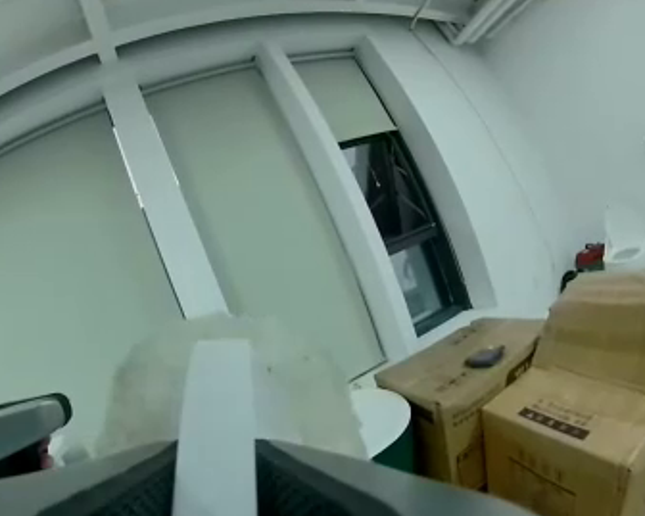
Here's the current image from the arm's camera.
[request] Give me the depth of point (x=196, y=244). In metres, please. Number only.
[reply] 1.247
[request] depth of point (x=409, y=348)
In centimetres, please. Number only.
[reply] 158.4
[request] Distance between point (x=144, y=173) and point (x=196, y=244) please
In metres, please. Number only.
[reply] 0.448
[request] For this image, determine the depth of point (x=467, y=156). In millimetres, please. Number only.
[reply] 2068
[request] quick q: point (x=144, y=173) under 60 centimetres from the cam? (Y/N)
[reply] N
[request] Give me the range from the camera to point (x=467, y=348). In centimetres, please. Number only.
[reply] 126.9
